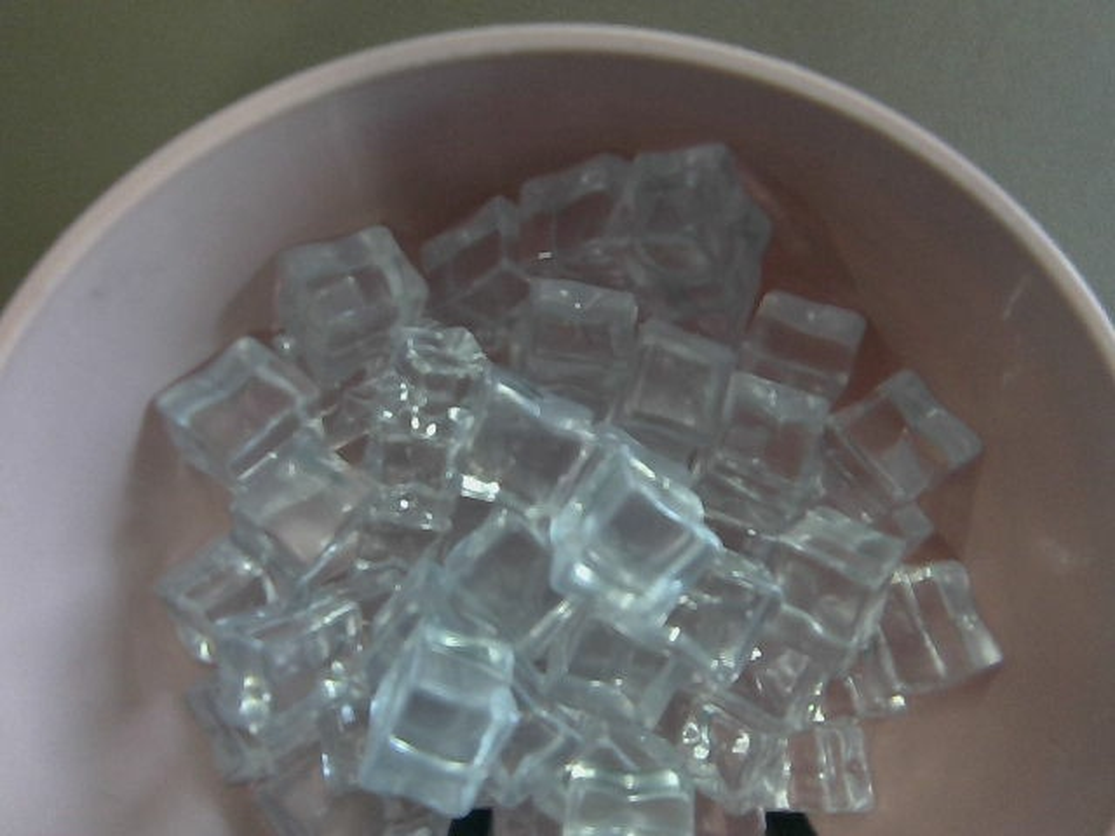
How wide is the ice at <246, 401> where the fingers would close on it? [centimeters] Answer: The ice at <246, 401>: about 2.8 centimeters.
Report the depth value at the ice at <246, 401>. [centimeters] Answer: Around 16.5 centimeters.
